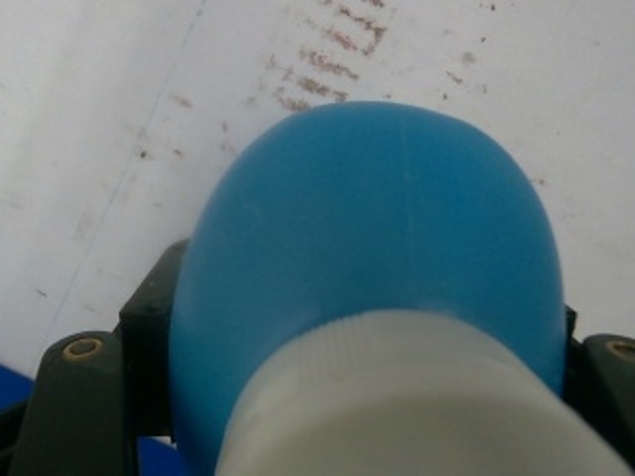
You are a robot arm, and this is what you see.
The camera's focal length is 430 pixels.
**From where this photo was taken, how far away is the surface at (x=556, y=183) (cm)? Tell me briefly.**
The depth of the surface at (x=556, y=183) is 21.9 centimeters.

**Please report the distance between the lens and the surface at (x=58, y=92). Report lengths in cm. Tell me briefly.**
Relative to the camera, the surface at (x=58, y=92) sits at a depth of 19.2 centimeters.

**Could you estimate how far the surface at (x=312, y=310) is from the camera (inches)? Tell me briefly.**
The estimated depth of the surface at (x=312, y=310) from the camera is 3.0 inches.

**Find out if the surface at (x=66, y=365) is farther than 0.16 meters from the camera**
Nope

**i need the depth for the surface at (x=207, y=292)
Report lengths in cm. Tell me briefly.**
The camera is separated from the surface at (x=207, y=292) by 8.2 centimeters.

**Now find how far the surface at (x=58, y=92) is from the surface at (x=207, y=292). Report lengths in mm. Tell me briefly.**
Measured in 3D, the distance from the surface at (x=207, y=292) to the surface at (x=58, y=92) is 168 millimeters.

